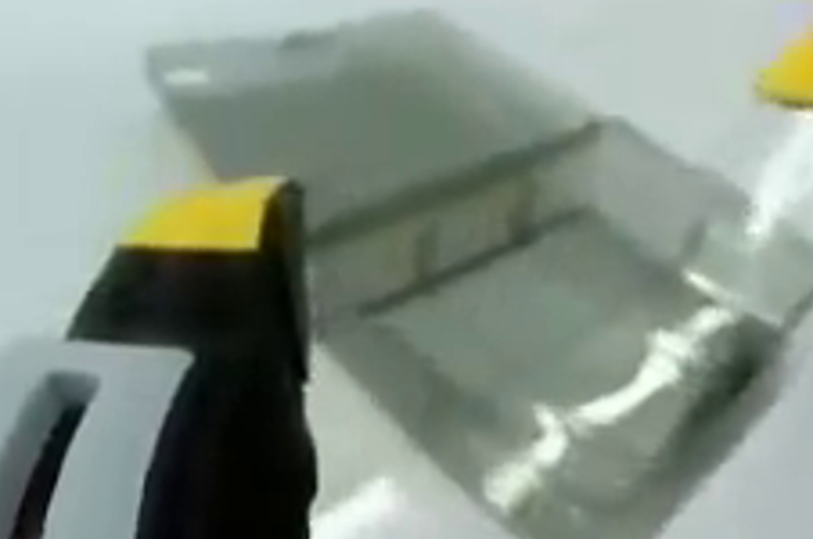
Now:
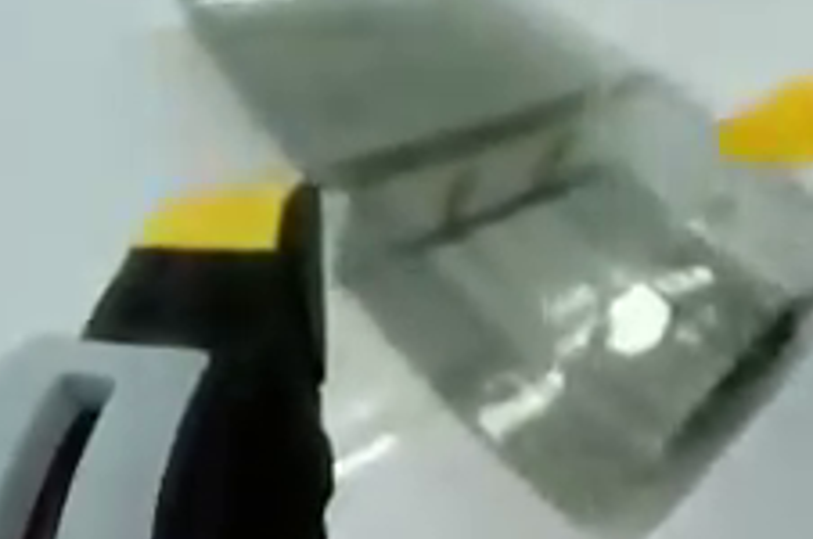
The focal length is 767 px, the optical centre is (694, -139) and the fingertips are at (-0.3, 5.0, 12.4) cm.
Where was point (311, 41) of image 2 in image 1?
[276, 111]
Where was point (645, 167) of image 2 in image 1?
[614, 210]
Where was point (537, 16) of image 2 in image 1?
[503, 72]
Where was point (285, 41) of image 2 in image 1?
[251, 112]
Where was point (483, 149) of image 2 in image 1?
[451, 204]
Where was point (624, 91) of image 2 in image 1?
[591, 139]
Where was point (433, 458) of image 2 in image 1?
[406, 495]
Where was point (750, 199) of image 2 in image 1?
[720, 234]
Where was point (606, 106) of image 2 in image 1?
[573, 155]
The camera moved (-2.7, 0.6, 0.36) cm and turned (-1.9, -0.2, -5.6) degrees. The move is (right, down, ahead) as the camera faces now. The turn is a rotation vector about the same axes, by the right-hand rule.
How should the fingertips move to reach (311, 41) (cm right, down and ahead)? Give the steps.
In image 1: (276, 111)
Lens distortion: too large to triangulate
Depth ≈ 25.6 cm
Right of the camera ≈ -14.4 cm
Down from the camera ≈ 6.7 cm
From the fingertips = (right, down, depth) − fingertips = (-14.4, 6.7, 25.6) − (-0.3, 5.0, 12.4) = (-14.1, 1.7, 13.2) cm
If I closed now, would that point be between the fingertips? no
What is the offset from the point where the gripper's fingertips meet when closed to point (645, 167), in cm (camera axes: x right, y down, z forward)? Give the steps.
In image 1: (614, 210)
Lens distortion: too large to triangulate
Depth ≈ 31.5 cm
Right of the camera ≈ -2.1 cm
Down from the camera ≈ 13.3 cm
From the fingertips = (right, down, depth) − fingertips = (-2.1, 13.3, 31.5) − (-0.3, 5.0, 12.4) = (-1.8, 8.3, 19.1) cm
If I closed now, would that point be between the fingertips? no
